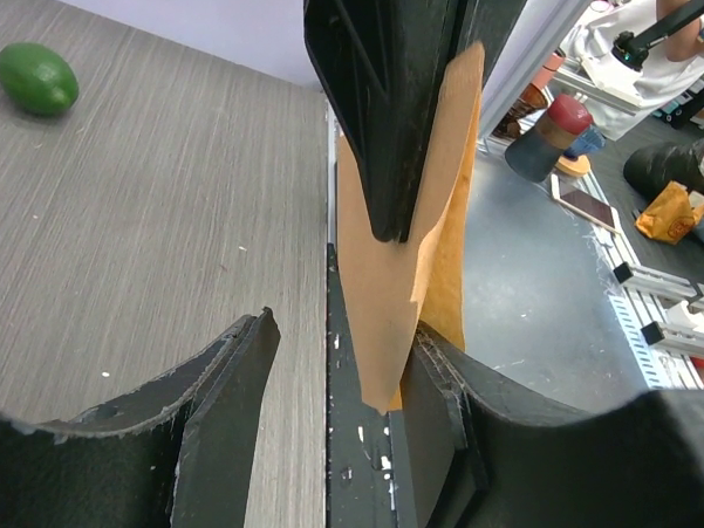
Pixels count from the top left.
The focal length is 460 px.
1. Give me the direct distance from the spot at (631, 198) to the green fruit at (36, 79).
~334.6 cm
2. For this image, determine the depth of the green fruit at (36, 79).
~45.4 cm
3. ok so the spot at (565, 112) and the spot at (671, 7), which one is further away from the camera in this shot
the spot at (671, 7)
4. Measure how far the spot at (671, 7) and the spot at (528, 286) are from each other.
~93.4 cm
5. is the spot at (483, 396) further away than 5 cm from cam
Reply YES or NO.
YES
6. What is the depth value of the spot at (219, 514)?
~8.8 cm
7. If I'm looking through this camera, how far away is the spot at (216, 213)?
~50.8 cm
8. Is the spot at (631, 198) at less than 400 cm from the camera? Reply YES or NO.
YES
